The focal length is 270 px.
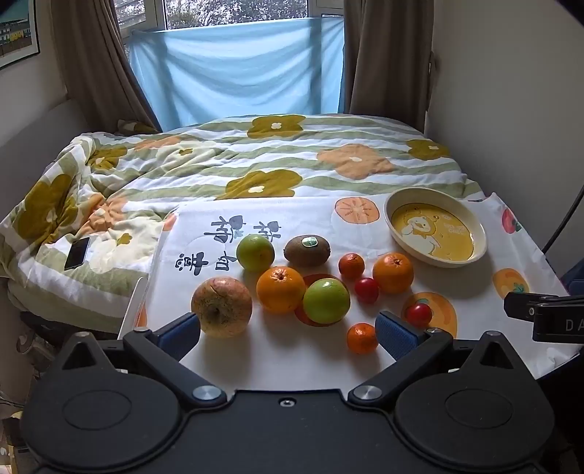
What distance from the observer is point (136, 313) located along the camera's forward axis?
0.318 m

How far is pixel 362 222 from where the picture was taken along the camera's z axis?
461mm

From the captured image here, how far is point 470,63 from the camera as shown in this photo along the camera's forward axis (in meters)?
0.815

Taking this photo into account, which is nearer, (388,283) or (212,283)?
(212,283)

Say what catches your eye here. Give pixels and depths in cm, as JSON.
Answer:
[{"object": "big reddish-yellow apple", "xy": [222, 306], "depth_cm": 28.2}, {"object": "green sticker", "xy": [310, 242], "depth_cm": 37.7}]

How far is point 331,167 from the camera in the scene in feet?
3.070

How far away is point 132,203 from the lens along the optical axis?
87.1cm

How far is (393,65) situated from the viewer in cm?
119.9

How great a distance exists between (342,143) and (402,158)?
0.854 ft

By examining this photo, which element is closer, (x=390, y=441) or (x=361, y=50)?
(x=390, y=441)

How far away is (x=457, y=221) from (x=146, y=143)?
4.298 feet

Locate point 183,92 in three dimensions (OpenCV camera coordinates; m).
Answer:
(-0.641, -1.001, 1.388)

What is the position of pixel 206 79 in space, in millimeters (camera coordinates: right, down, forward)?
(-486, -1052, 1355)

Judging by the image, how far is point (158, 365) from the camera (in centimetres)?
7.2

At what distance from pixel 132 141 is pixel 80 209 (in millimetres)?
574

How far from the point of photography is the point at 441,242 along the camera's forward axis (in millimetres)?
413

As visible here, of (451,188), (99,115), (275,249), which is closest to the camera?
(275,249)

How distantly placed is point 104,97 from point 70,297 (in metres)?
1.392
